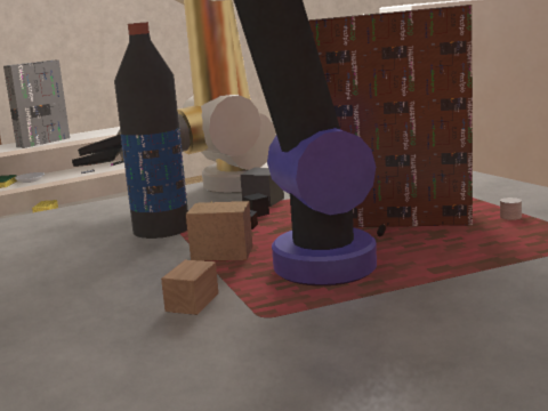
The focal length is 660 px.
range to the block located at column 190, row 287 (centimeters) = 69.6
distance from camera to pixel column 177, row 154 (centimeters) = 96.1
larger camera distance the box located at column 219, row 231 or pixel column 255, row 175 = pixel column 255, row 175
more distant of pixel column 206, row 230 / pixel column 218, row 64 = pixel column 218, row 64
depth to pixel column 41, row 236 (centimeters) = 101.4
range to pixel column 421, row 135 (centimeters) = 91.0
